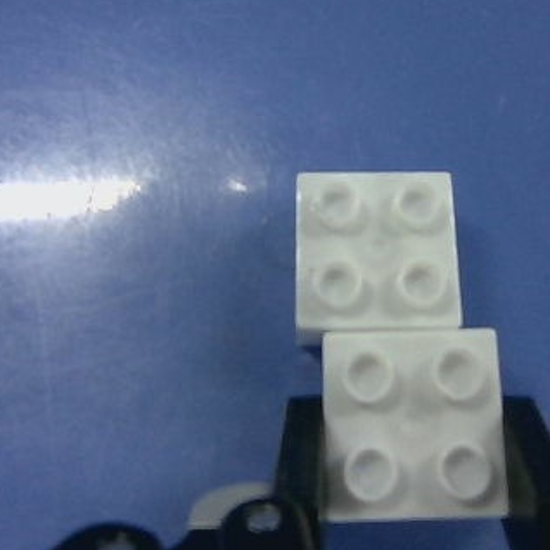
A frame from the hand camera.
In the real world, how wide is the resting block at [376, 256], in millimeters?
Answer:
31 mm
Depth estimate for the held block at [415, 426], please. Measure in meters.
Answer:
0.145 m
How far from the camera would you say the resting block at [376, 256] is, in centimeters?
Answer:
15.8 cm
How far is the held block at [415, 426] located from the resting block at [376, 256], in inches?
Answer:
1.3 in
